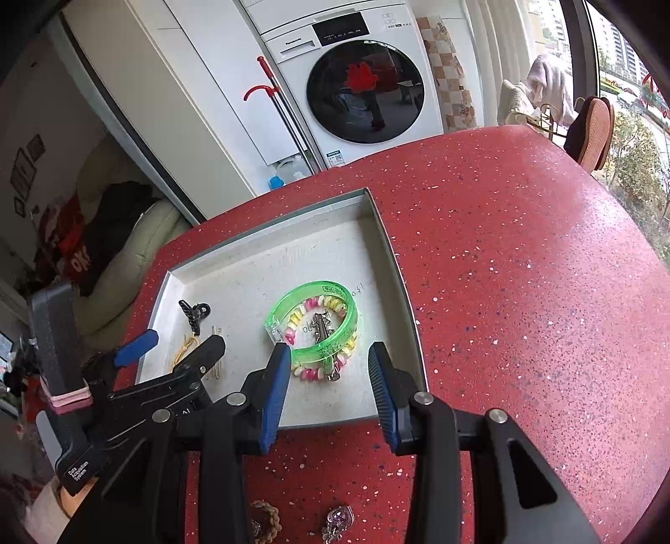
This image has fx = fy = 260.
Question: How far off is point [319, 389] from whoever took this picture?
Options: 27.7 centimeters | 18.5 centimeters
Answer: 18.5 centimeters

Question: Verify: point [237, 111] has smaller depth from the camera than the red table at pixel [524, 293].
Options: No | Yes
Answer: No

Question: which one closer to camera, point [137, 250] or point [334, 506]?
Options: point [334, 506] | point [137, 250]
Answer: point [334, 506]

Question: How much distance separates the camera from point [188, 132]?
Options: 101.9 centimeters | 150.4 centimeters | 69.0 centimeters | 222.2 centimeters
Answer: 69.0 centimeters

